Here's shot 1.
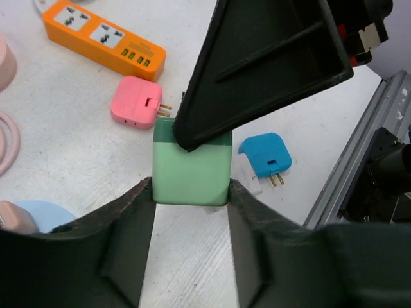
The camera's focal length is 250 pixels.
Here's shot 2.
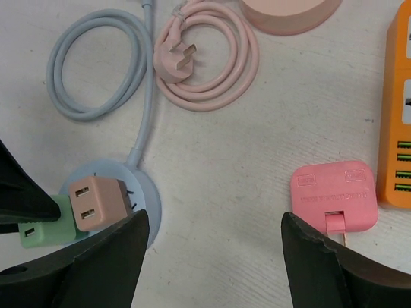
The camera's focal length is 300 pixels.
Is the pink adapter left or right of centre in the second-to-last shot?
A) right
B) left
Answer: B
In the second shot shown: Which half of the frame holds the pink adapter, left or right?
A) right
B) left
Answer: A
